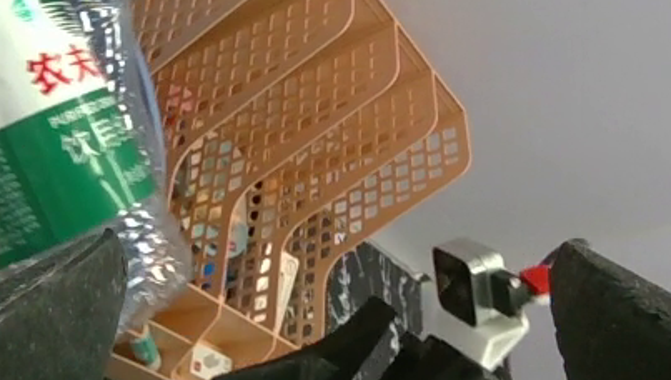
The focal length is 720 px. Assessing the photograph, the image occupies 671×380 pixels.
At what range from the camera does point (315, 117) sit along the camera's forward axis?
70.1 cm

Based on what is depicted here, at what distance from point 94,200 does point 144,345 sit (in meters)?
0.398

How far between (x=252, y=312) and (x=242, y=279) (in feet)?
0.139

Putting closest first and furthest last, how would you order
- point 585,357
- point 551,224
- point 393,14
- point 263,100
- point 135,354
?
point 585,357 → point 135,354 → point 393,14 → point 263,100 → point 551,224

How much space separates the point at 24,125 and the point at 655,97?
31.15 inches

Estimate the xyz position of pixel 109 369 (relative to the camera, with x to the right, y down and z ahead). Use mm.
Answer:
(-187, 148, 604)

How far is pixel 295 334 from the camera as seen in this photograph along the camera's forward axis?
77.5 centimetres

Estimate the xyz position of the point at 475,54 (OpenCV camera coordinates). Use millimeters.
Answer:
(155, -150, 790)

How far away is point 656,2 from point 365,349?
1.690 ft

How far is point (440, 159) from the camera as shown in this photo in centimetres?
77.9

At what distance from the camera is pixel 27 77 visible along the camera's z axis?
0.696ft

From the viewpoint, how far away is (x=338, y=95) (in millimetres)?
692

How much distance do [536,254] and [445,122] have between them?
1.555 ft

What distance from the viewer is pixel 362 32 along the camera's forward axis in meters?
0.692

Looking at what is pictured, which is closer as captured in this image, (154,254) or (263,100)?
(154,254)

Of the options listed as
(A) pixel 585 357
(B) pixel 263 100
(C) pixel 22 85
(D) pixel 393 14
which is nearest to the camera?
(A) pixel 585 357

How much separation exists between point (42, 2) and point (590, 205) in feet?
3.095

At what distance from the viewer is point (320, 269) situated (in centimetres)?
80.4

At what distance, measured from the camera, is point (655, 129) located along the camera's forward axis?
0.893 metres

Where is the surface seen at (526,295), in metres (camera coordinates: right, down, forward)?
(0.106, 0.058, 0.399)

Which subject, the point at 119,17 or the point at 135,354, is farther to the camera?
the point at 135,354

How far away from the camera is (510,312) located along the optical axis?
39.9 cm

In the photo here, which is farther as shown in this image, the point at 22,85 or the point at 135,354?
the point at 135,354
